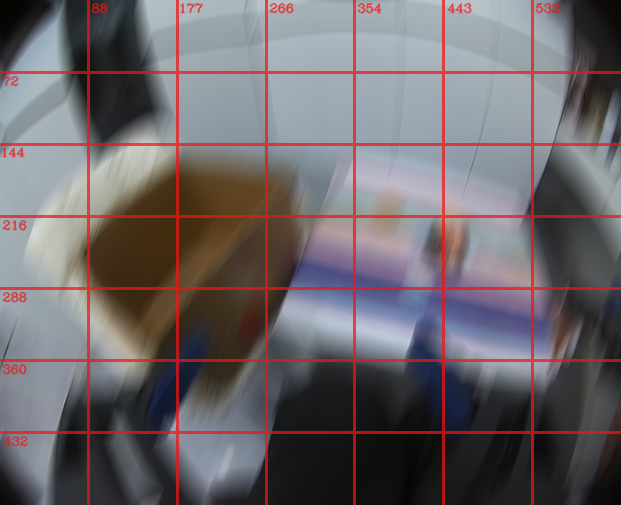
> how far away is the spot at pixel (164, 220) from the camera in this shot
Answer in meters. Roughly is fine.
That's 0.42 m.
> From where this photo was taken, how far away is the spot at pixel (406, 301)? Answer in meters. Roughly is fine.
Somewhere near 0.37 m.
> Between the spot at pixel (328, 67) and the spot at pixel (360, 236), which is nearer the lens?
The spot at pixel (360, 236), I think.
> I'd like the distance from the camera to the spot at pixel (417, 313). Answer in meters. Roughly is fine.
0.36 m.
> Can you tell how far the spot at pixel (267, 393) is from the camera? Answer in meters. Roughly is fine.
0.70 m.
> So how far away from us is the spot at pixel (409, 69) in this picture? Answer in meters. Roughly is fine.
It's about 0.81 m away.
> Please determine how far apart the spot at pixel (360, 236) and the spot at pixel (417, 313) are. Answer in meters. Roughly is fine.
Roughly 0.20 m.
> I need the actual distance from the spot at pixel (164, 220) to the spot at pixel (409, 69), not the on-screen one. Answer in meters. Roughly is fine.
Best guess: 1.24 m.
